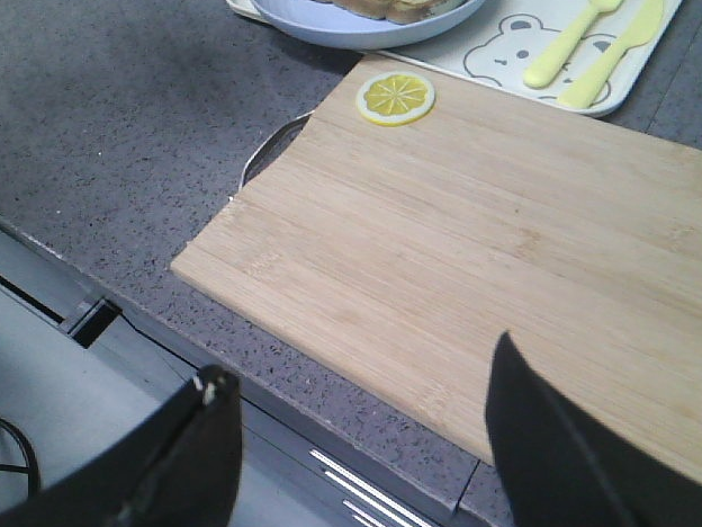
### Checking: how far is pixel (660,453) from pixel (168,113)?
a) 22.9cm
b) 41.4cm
b)

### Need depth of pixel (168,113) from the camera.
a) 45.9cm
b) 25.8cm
a)

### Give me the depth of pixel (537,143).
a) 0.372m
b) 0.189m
a)

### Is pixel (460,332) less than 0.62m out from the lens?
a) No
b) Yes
b)

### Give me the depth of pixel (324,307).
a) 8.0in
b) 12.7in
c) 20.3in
b)

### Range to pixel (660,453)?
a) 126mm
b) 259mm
b)

